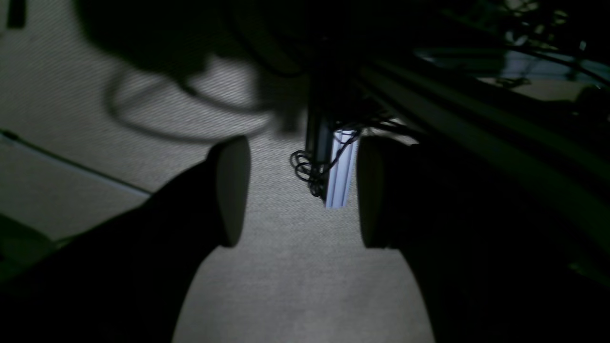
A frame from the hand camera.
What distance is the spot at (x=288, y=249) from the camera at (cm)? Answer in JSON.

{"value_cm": 88.5}

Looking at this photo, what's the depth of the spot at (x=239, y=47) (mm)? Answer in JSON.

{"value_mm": 549}

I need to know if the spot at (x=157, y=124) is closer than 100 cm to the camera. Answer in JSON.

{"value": true}

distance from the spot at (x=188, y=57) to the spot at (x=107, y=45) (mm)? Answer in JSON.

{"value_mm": 157}

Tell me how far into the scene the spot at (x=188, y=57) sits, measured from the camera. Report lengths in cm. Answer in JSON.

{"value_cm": 55.0}

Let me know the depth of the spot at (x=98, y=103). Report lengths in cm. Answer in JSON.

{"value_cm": 58.1}

